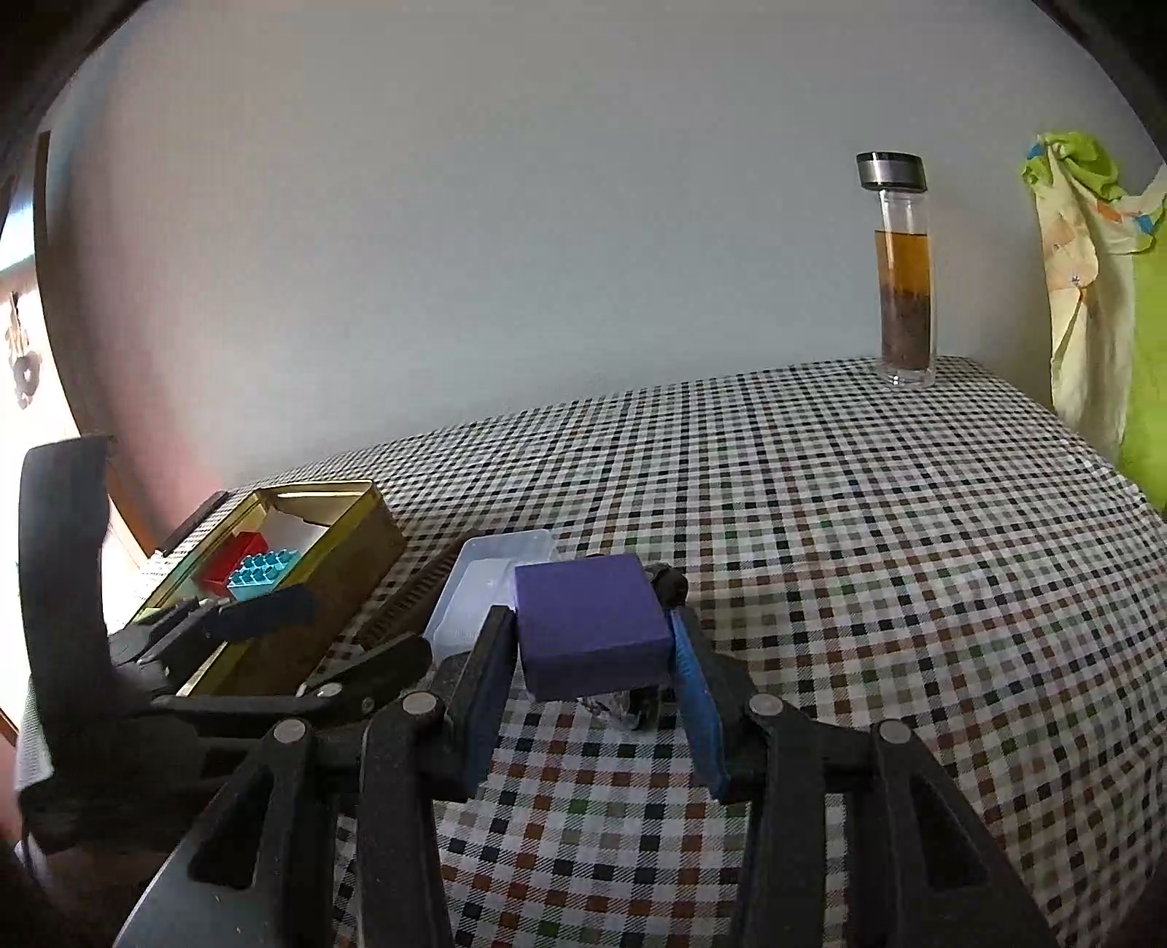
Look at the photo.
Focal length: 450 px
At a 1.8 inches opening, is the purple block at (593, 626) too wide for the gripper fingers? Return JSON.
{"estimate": false}
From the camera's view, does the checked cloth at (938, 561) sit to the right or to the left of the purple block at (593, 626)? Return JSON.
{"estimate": "right"}
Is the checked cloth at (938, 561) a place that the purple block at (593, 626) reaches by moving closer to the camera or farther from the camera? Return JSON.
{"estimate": "farther"}
